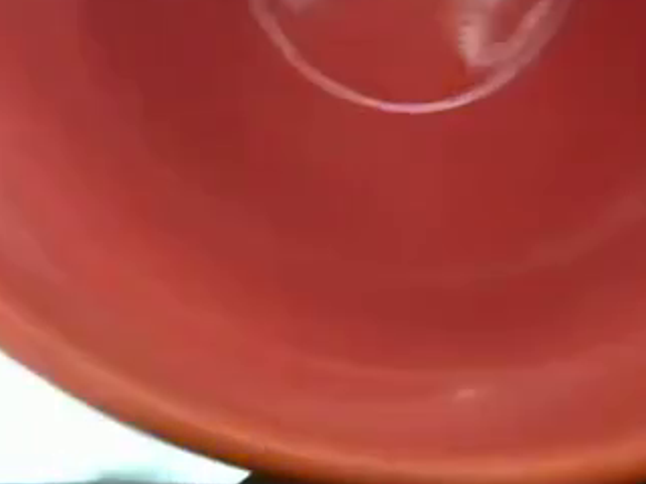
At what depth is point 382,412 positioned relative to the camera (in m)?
0.07

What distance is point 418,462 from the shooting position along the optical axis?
5.8 centimetres

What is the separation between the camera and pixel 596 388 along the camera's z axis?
63mm

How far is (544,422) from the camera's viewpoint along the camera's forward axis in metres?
0.06

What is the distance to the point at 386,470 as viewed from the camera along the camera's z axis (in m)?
0.06

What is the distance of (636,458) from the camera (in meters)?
0.06

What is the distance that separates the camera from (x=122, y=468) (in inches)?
13.95

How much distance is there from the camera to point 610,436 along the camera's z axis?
0.06 m
